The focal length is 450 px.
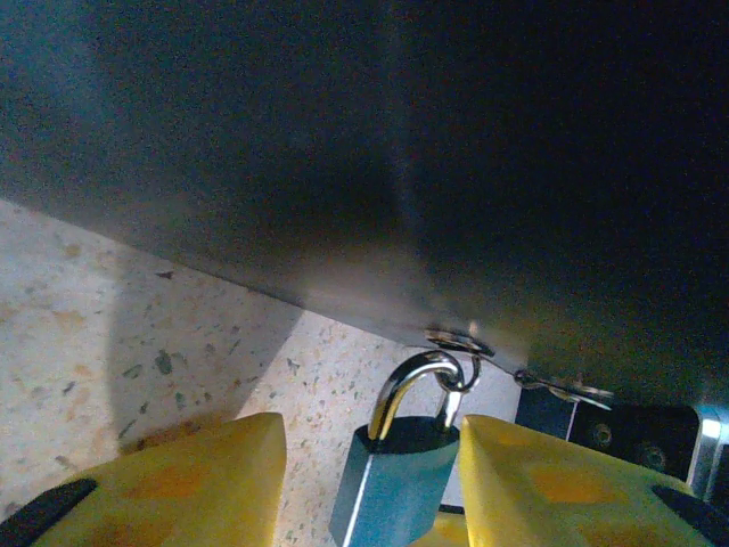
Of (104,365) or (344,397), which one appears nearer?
(104,365)

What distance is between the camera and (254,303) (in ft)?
0.320

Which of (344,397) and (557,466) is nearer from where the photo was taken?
(557,466)

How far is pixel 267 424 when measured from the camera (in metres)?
0.082

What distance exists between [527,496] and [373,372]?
10.1cm

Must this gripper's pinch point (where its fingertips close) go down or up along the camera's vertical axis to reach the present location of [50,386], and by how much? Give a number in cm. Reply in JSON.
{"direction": "up", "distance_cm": 1.8}

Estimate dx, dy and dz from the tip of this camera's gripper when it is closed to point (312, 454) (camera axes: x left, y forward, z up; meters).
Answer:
(0.017, 0.039, -0.020)

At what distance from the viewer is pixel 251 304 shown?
97mm

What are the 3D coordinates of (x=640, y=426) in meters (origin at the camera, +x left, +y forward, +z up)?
(-0.093, 0.147, -0.052)

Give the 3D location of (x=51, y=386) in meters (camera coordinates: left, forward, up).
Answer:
(0.045, 0.063, -0.016)

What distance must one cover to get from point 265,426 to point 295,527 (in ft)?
0.224

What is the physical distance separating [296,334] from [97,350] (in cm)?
5.2

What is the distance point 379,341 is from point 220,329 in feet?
0.259

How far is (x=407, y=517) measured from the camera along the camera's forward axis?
0.092m

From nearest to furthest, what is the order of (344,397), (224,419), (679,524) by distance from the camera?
(679,524), (224,419), (344,397)

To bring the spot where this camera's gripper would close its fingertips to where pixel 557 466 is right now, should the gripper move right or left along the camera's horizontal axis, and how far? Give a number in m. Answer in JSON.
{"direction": "right", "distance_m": 0.029}

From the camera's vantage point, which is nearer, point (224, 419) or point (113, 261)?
point (113, 261)

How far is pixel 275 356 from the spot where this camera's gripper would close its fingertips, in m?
0.031

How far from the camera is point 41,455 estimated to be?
0.063 meters

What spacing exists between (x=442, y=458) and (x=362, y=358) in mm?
62

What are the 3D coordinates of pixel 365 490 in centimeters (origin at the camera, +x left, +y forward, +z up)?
(0.0, 8.3, -4.1)

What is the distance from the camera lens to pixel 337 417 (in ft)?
0.465

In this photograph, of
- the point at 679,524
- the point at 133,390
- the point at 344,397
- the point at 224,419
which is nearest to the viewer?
the point at 679,524

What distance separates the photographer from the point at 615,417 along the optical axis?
0.513 ft

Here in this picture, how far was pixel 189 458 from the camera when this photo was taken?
0.071 metres

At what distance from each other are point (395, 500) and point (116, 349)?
2.34 inches

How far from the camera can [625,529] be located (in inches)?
2.25
